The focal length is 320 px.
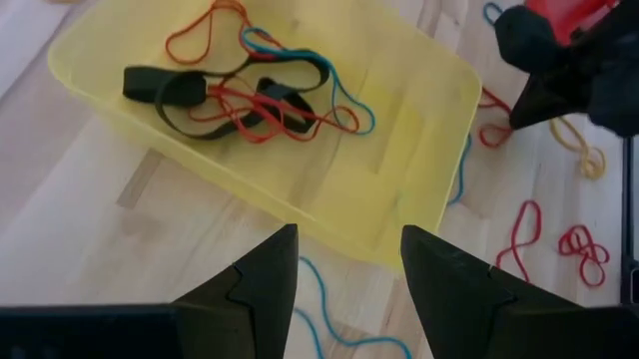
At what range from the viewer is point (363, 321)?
25.4cm

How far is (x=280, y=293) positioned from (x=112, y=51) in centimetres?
25.6

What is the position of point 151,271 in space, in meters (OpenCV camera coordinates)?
(-0.115, 0.060, 0.216)

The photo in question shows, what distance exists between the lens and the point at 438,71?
0.934 feet

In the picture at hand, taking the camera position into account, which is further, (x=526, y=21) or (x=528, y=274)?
(x=528, y=274)

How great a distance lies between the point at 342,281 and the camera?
0.842ft

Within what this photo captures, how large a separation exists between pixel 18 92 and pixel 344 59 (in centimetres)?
25.3

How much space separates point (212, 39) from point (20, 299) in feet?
0.735

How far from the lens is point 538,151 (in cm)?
37.0

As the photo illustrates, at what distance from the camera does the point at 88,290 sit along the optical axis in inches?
7.96

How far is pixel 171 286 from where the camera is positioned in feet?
0.714

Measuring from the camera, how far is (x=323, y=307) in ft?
0.809

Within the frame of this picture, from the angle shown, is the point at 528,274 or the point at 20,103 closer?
the point at 20,103

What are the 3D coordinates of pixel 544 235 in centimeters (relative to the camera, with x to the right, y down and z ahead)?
(23.6, 5.7, 34.0)

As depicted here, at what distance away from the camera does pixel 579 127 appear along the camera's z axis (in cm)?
40.5

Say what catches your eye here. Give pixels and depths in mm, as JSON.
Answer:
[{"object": "bin", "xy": [419, 111], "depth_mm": 327}]

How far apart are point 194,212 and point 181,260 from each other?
34 millimetres

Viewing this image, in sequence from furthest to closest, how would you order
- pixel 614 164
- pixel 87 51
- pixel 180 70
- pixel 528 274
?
pixel 614 164 → pixel 528 274 → pixel 180 70 → pixel 87 51
